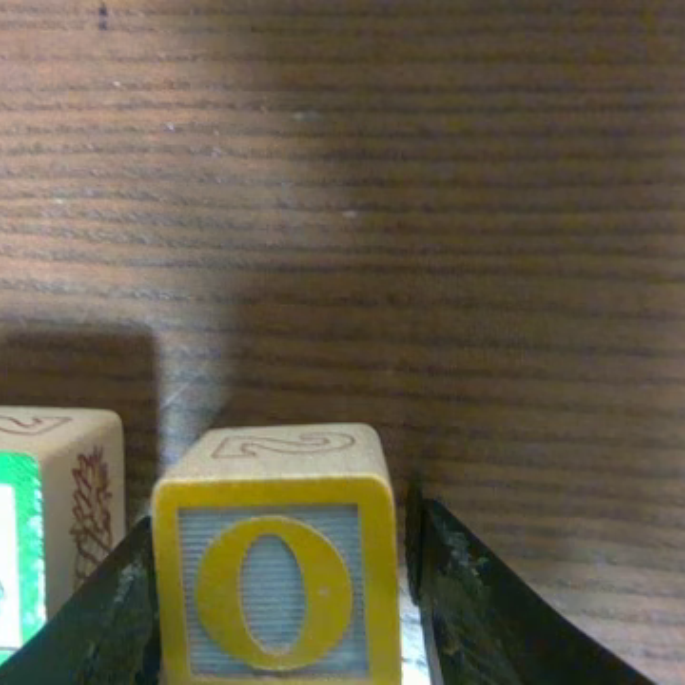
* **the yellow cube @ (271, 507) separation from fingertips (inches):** 0.9
